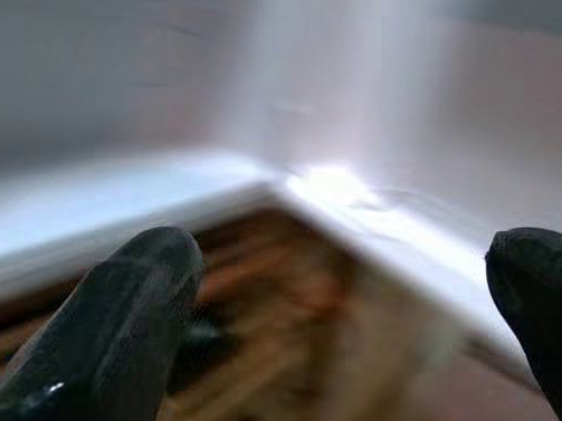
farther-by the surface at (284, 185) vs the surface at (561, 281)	0.344 m
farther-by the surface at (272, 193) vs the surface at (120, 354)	0.347 m
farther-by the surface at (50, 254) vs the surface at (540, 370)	0.236 m
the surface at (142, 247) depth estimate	0.083 m
